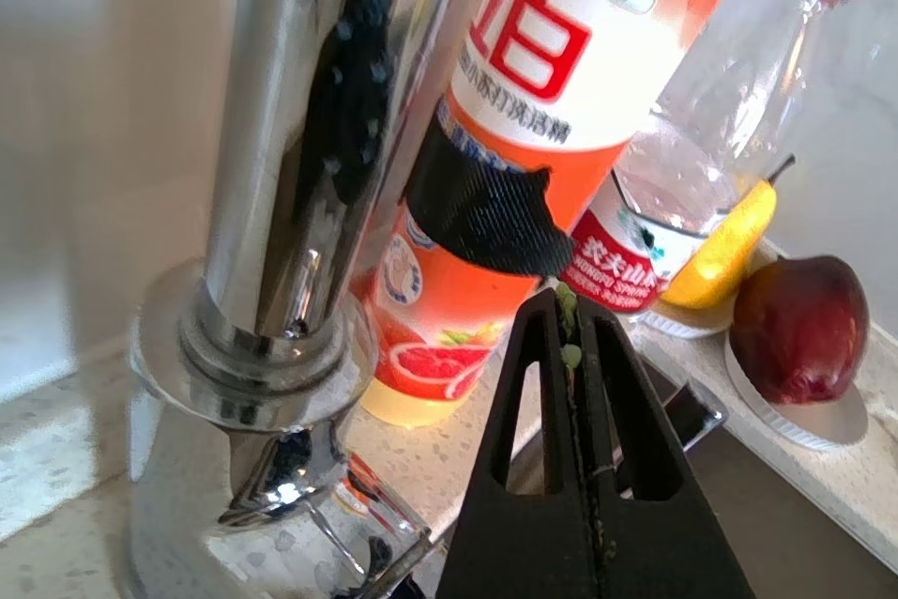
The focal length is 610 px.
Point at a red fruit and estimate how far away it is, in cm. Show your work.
Location: (798, 329)
Endpoints: (793, 259), (805, 403)
Size in pixels = sqrt((805 - 793)**2 + (403 - 259)**2) = 144 px
True size ~ 8.5 cm
Distance from the camera = focal length * true size / size in pixels = 610 * 8.5 / 144 = 36.0 cm
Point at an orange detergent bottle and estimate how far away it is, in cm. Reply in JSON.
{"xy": [457, 295], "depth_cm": 19.2}
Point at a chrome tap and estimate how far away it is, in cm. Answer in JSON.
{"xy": [281, 234], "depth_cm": 9.1}
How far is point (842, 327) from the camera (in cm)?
33.6
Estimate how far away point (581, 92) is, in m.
0.145
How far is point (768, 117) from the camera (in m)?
0.210
